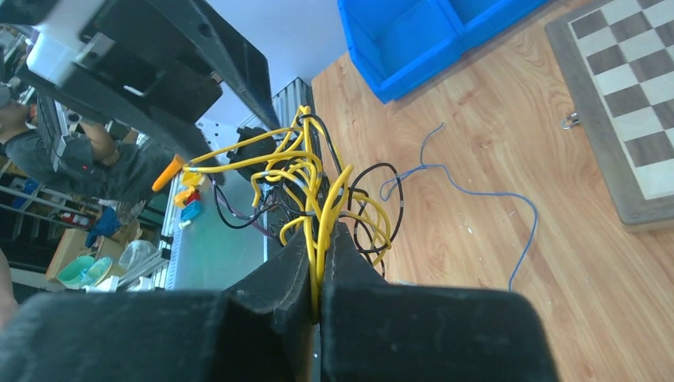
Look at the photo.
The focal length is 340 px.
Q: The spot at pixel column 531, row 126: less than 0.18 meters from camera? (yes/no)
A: No.
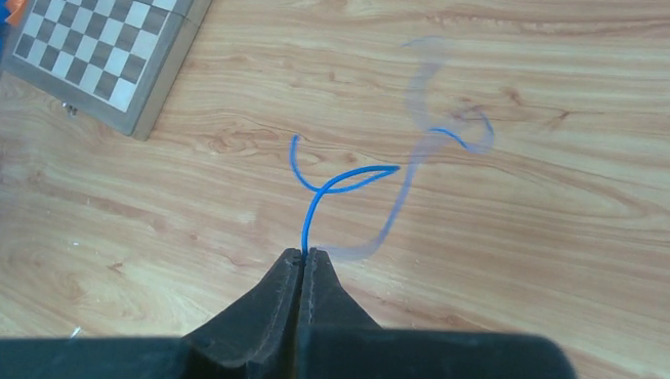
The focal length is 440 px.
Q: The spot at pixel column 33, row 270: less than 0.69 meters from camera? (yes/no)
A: Yes.
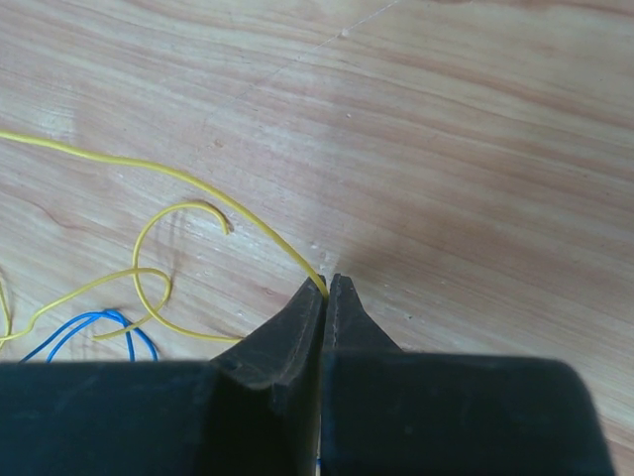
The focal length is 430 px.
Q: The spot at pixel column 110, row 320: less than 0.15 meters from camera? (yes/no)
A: No.
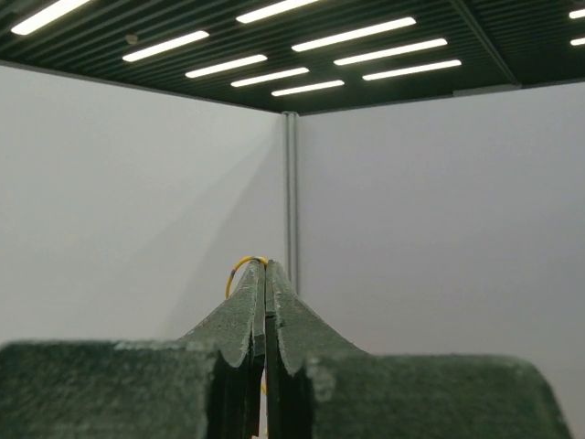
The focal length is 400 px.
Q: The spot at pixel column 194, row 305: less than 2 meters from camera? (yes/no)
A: Yes.
